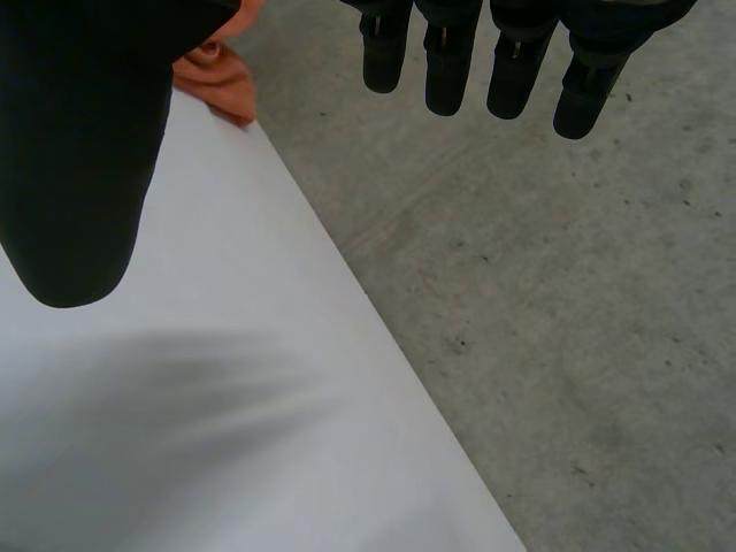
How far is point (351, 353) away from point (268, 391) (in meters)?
0.17

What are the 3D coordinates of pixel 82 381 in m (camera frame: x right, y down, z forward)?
(-0.131, 0.051, 0.209)

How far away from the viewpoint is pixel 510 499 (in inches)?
22.25

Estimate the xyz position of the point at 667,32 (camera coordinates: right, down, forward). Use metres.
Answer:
(0.372, -0.293, 0.549)

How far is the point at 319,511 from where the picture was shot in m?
0.28

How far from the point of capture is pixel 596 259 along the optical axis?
553 millimetres

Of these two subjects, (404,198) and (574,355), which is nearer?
(574,355)

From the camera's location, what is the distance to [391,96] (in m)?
0.69

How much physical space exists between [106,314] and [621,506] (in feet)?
1.87

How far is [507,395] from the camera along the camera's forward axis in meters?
0.58

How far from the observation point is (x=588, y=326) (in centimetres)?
54.9

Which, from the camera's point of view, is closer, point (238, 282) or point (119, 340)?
point (119, 340)

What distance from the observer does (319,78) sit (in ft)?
2.43

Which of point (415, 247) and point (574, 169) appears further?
point (415, 247)

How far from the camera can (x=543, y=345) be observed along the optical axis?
56.7 centimetres

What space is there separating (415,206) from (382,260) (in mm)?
92

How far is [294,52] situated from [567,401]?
2.234 ft
